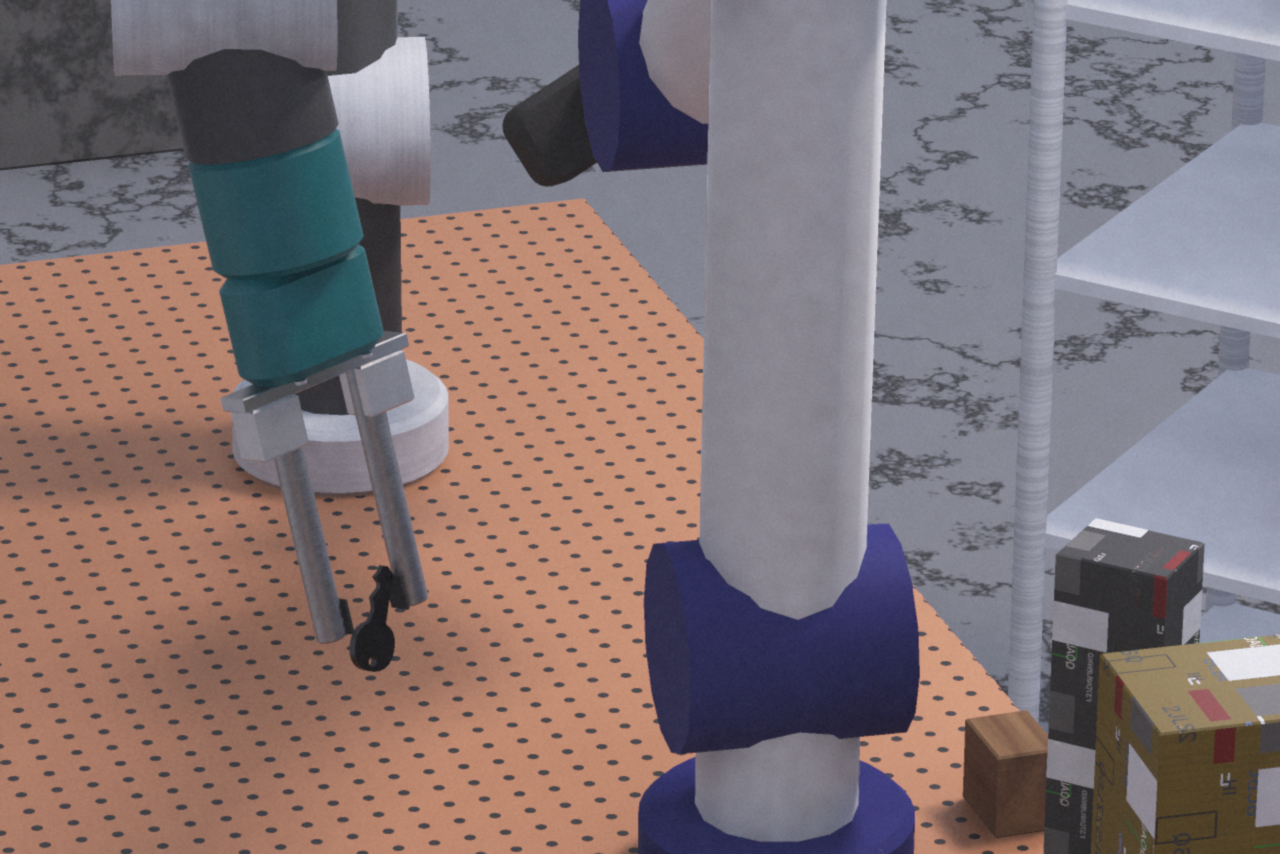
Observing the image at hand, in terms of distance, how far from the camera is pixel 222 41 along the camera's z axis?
2145 mm

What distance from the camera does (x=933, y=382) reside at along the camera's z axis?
4.527 meters

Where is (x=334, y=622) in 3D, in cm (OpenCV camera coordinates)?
(-12.3, 7.9, 222.3)

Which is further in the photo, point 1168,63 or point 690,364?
point 1168,63

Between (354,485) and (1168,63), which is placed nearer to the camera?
(354,485)

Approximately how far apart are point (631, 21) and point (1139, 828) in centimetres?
49.3

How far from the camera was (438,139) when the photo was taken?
5.023 metres

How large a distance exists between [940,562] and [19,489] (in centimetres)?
163.7

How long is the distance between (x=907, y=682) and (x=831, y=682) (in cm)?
3.2

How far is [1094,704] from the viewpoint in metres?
2.175

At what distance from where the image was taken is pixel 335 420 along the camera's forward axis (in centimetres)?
265.8

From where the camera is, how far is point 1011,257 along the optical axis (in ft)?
15.663

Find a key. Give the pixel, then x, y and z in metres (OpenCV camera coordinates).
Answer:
(375,628), at (-0.107, 0.082, 2.242)

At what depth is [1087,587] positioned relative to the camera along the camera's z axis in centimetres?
215.7

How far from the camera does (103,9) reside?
4.911 metres

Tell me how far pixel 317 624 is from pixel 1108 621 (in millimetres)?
319

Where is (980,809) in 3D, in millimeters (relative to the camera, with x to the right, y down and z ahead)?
(146, 163, 2362)

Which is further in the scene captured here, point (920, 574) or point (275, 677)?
point (920, 574)
